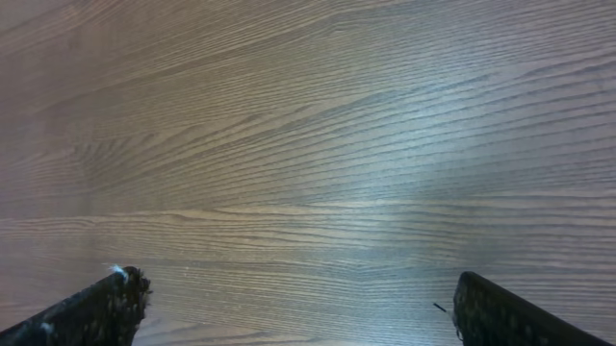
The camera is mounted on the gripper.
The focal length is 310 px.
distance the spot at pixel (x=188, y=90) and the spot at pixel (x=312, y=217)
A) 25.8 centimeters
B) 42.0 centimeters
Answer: A) 25.8 centimeters
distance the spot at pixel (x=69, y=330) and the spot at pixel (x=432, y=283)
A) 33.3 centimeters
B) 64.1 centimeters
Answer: A) 33.3 centimeters
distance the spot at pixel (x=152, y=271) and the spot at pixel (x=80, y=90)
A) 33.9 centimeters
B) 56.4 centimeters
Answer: A) 33.9 centimeters
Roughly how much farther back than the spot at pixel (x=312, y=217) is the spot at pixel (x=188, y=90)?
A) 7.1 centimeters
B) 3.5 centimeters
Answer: A) 7.1 centimeters
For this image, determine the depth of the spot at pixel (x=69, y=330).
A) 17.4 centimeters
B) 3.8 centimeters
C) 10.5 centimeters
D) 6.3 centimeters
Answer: D) 6.3 centimeters
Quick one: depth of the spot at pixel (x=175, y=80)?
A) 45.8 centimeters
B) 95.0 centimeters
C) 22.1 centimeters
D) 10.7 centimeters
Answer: A) 45.8 centimeters
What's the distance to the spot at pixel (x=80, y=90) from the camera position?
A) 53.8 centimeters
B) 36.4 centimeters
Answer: A) 53.8 centimeters
